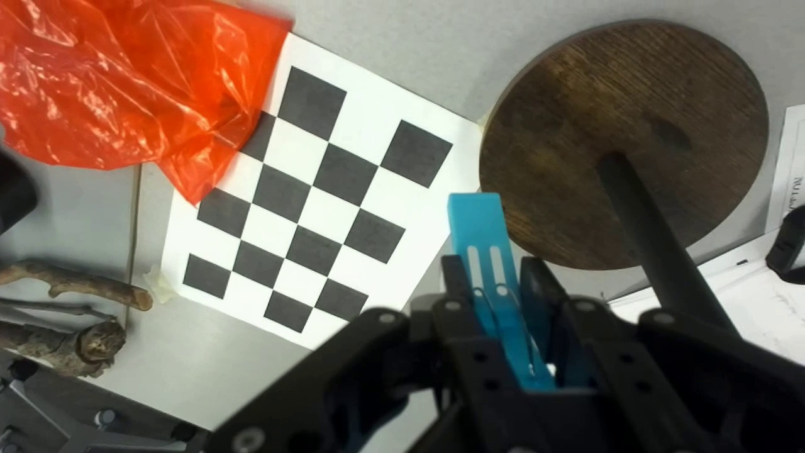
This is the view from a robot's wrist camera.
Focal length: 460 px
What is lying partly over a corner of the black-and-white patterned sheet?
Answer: A shiny orange-red plastic bag is lying partly over it.
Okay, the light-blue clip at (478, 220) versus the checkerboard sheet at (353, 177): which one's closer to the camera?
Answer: the light-blue clip
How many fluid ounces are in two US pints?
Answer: 32 fluid ounces
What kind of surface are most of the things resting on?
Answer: A plain light grey surface
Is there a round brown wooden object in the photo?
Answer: Yes, there is a round brown wooden object.
